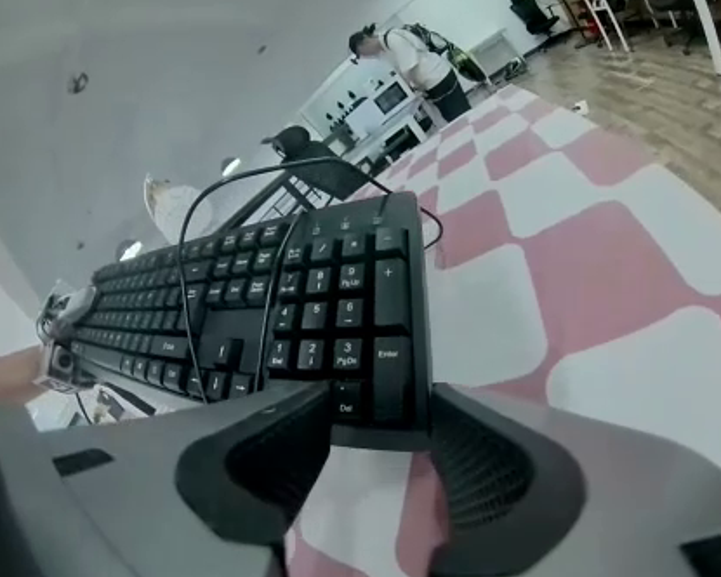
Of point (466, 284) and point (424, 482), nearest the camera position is point (424, 482).
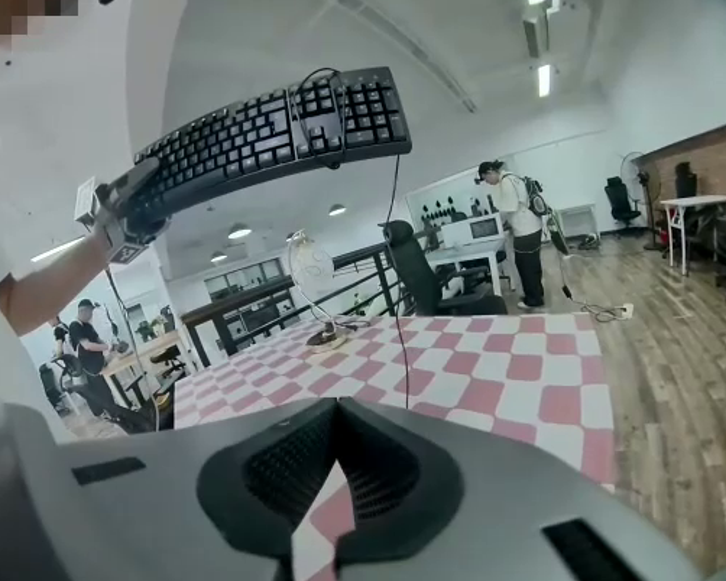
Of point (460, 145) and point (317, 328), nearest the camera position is point (317, 328).
